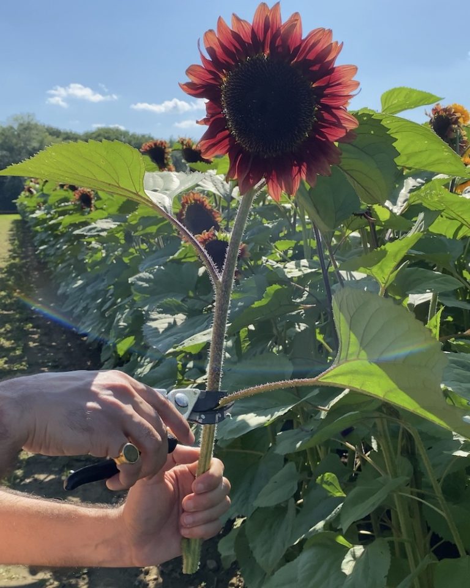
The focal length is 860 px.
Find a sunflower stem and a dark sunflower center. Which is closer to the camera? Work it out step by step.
Sunflower stem: pixel (218, 356), depth ≈ 85.3 cm
Dark sunflower center: pixel (268, 105), depth ≈ 94.9 cm
Depths: 85.3 < 94.9
Answer: sunflower stem
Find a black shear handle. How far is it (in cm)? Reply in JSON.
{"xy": [100, 470], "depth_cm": 94.4}
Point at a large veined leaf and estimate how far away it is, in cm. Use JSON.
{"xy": [370, 160], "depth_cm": 93.9}
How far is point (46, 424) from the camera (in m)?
0.837
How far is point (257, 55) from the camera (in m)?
0.930
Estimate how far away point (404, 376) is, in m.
0.736
